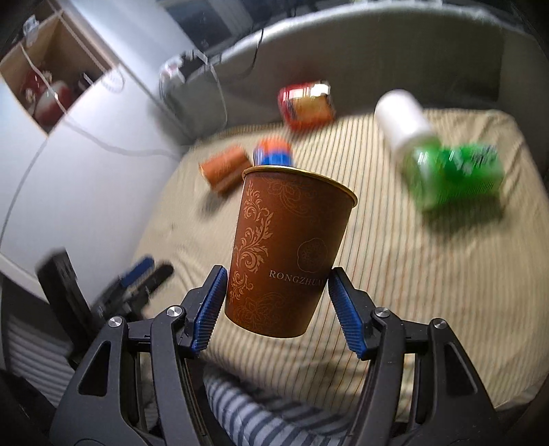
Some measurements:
What depth does the camera see the point at <209, 115> at?
20 inches.
Which is at a greater distance from the camera, the point at <393, 149> or the point at <231, 73>?
The point at <231, 73>.
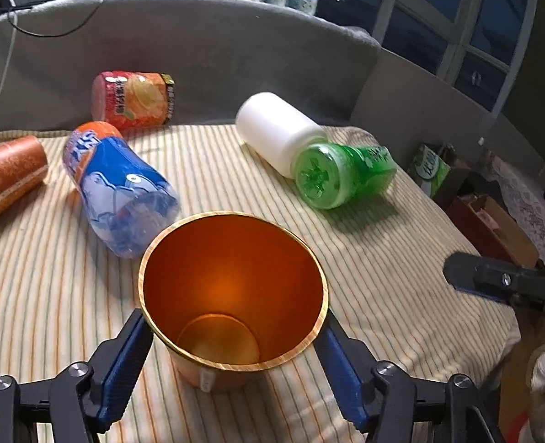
What depth does the camera see the point at <282, 370> at?
6 inches.
Which is at a greater distance from the camera, the point at <437, 191> or the point at <288, 223>?
The point at <437, 191>.
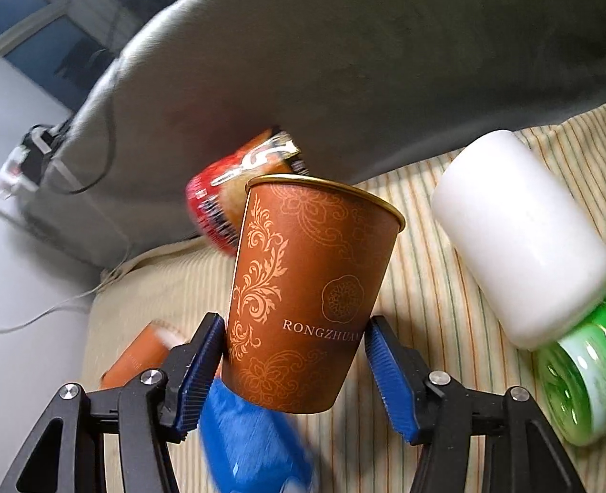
What depth does the camera see the point at <130, 110> at?
8 inches.
Which is at a greater distance from the camera, the point at <318, 105> or the point at <320, 354>?
The point at <318, 105>.
